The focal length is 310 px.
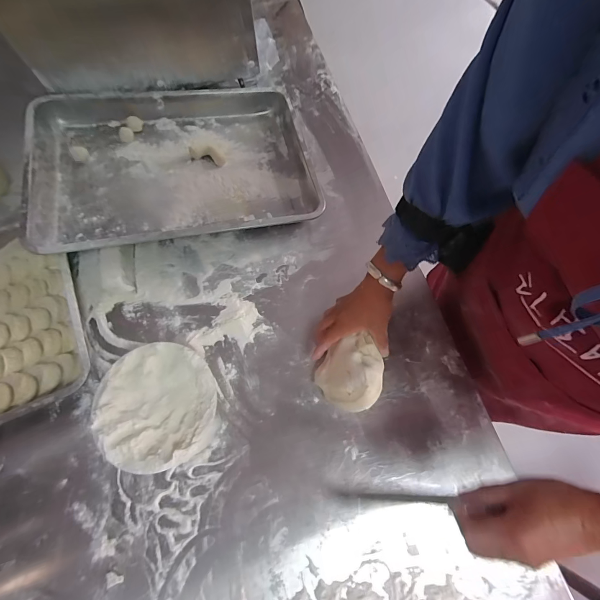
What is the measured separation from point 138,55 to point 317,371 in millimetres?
1013

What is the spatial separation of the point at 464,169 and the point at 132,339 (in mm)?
535

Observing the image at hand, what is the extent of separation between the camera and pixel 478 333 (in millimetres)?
493

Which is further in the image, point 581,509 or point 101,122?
point 101,122

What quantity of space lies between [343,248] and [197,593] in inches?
22.01

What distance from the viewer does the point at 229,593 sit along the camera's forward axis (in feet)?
1.358

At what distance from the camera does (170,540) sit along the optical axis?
0.432m

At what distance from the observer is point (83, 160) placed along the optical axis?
0.580m

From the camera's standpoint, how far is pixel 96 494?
1.492ft

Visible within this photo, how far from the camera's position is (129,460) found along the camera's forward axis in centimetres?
42.0

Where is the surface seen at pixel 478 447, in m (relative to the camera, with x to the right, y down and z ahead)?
(0.263, 0.217, 0.462)

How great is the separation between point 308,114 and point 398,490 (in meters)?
0.766

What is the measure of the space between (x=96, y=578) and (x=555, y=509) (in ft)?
1.812

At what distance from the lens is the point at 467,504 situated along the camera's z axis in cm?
30.1

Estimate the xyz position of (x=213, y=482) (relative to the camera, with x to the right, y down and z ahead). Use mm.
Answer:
(-127, 267, 458)

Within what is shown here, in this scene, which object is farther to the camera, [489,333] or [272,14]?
[272,14]

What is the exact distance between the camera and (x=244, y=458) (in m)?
0.468

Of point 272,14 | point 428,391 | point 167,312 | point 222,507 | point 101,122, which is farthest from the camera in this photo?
point 272,14

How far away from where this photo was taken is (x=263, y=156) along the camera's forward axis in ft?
2.189

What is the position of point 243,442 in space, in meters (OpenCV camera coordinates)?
(-0.086, 0.218, 0.476)

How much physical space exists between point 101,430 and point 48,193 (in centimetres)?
40.7

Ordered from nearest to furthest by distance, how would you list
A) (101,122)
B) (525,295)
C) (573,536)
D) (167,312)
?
(573,536) → (525,295) → (167,312) → (101,122)

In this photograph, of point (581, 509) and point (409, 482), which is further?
point (409, 482)
